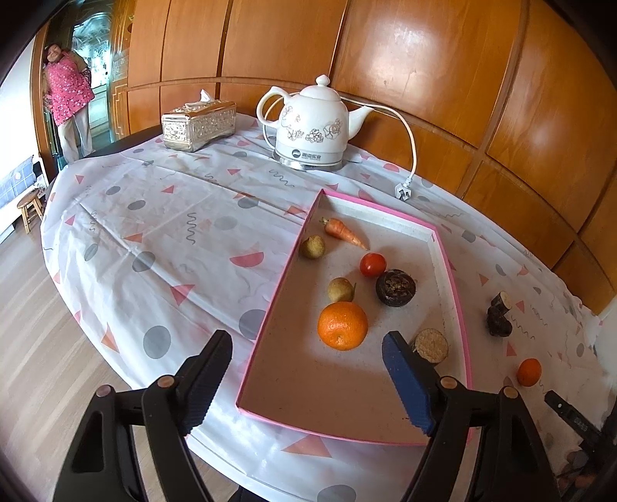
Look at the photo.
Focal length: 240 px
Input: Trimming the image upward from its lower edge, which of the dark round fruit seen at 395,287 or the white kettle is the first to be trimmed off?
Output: The dark round fruit.
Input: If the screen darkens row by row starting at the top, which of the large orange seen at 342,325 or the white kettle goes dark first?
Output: The white kettle.
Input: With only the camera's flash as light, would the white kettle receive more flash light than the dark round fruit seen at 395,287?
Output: No.
